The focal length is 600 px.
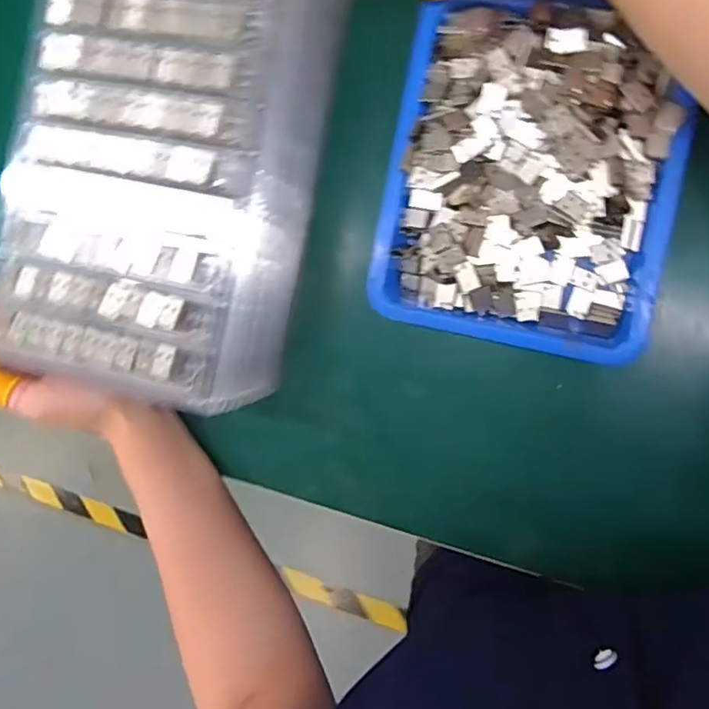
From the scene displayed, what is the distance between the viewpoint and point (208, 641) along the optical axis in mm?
425

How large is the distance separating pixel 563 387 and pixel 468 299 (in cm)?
8.3

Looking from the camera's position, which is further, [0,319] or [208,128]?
[0,319]

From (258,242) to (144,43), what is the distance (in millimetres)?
134

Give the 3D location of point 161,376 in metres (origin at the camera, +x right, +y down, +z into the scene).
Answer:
(-0.109, 0.011, 0.359)

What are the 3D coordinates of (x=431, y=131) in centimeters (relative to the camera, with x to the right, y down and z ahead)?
(4.9, -14.0, 36.3)

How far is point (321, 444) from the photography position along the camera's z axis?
42.9 centimetres

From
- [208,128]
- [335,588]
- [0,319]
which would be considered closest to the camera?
[208,128]

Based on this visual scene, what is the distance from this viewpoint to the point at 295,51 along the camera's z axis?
1.127 ft

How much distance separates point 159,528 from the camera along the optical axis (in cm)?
42.8

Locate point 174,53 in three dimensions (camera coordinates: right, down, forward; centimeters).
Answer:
(-10.5, -17.6, 34.8)

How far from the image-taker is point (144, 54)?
35.2 cm

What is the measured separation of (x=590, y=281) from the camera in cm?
35.6

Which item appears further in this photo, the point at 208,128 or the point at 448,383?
the point at 448,383

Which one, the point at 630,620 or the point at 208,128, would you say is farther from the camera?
the point at 208,128

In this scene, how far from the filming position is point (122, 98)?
14.12 inches

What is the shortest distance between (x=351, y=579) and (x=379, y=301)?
973mm

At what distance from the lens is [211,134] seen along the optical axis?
34.5cm

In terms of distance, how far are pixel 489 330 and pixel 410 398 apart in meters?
0.075

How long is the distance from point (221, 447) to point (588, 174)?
12.18 inches

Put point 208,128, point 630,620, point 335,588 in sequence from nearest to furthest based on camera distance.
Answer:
point 630,620 < point 208,128 < point 335,588

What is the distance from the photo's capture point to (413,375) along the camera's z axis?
0.407m

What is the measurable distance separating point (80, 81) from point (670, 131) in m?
0.350
